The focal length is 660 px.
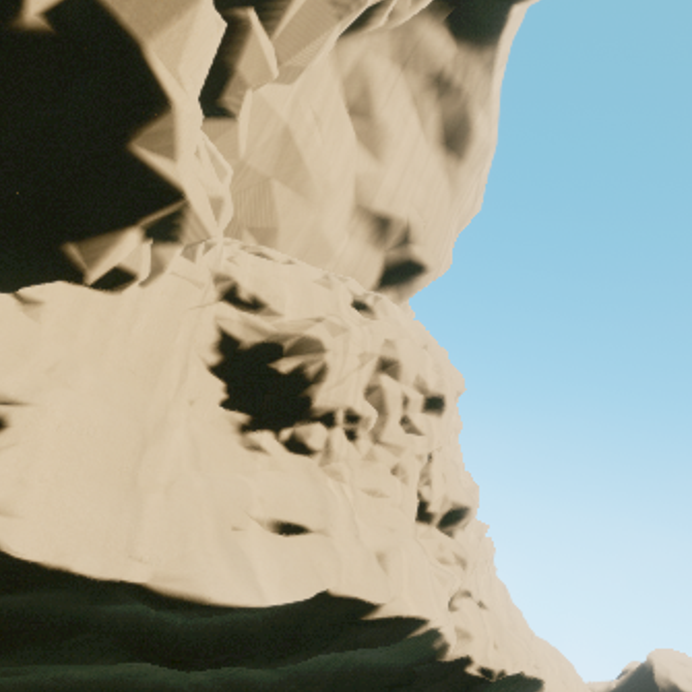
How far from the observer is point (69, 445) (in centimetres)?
742

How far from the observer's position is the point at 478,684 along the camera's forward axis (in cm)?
1428

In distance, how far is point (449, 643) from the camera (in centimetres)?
1345

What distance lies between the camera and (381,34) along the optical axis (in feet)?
75.2

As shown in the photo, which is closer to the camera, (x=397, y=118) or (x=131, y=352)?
(x=131, y=352)

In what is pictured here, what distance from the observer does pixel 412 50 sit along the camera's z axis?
24.4 m

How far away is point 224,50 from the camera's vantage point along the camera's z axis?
15374 millimetres

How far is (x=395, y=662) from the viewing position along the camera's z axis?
13.7 meters

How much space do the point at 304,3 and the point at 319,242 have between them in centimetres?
826

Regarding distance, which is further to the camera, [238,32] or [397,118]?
[397,118]

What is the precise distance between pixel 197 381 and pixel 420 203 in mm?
16959

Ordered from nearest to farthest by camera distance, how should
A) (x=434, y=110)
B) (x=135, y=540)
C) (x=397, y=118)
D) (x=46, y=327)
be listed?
(x=135, y=540) < (x=46, y=327) < (x=397, y=118) < (x=434, y=110)

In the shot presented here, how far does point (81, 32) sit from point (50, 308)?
404 centimetres

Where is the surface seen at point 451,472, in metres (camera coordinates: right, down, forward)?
(2.49, 2.98, 15.21)

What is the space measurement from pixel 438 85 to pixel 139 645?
24.0 m

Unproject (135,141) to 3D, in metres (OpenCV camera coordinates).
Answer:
(-3.25, -3.15, 10.64)

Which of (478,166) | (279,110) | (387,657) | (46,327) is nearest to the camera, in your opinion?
(46,327)

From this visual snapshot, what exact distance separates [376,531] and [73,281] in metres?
6.50

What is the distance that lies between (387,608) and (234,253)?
10263 millimetres

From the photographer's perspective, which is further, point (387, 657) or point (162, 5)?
point (387, 657)

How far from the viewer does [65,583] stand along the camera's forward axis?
238 inches

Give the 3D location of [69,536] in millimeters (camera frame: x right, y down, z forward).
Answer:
(-2525, 1758, 6099)

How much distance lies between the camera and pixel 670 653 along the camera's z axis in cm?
6655
